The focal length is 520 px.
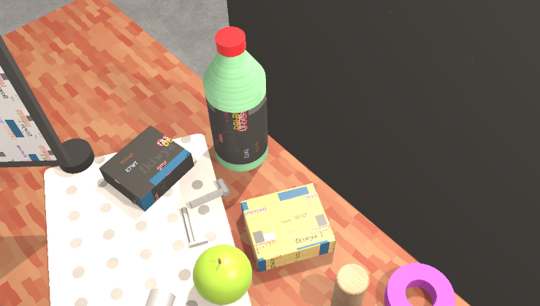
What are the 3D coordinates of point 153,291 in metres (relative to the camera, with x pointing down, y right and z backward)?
(0.141, -0.118, -0.528)

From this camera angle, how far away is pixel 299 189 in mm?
596

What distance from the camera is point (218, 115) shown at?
22.30 inches

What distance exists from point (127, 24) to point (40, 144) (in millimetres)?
351

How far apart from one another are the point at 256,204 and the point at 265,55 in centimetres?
59.9

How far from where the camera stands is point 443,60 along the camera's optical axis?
0.743 metres

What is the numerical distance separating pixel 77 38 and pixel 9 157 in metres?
0.318

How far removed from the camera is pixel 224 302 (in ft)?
1.693

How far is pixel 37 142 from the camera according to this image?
0.514 metres

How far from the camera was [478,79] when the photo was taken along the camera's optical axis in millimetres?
714

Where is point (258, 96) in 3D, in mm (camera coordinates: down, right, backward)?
(-60, -12, -552)

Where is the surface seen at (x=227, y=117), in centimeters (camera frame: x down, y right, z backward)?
(-3.8, -4.6, -56.3)

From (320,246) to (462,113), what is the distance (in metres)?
0.356

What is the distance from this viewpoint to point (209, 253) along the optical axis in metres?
0.521

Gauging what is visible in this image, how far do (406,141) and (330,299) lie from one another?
17.54 inches

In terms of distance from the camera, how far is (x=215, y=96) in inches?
21.38

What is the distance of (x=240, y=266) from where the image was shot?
51.5cm

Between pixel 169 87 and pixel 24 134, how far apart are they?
0.847 feet
